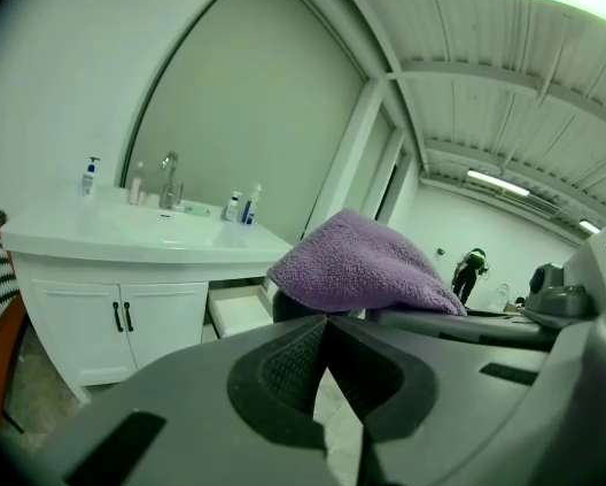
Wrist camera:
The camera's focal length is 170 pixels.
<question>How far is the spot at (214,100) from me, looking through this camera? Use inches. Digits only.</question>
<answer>30.6</answer>
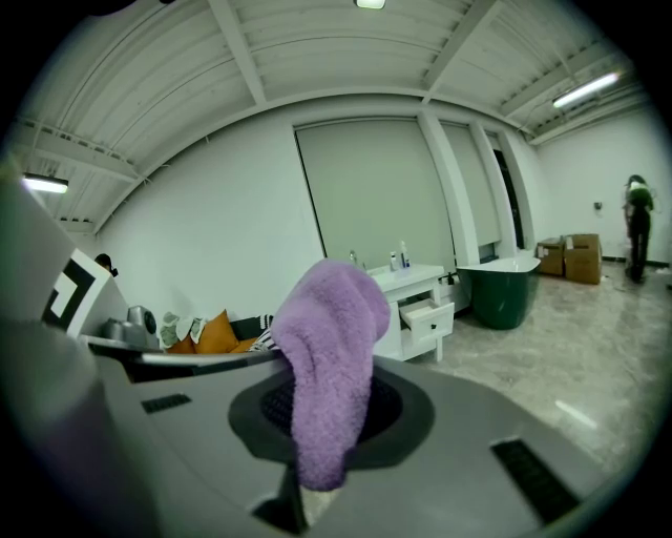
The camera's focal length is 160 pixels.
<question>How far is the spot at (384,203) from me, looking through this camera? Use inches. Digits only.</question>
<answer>61.7</answer>
